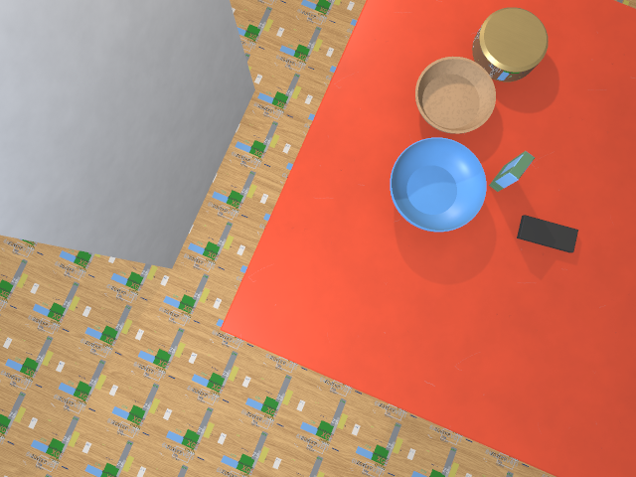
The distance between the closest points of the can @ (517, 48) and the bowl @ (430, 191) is 10.9 centimeters.
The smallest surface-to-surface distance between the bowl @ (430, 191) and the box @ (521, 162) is 1.5 centimeters.
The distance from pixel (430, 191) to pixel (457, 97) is 12.6 centimeters.
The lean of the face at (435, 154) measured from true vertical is 54°.
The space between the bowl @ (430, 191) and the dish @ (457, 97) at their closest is 1.2 centimeters.
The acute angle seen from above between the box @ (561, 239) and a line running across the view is 16°.
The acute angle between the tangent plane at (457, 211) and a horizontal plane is 32°.
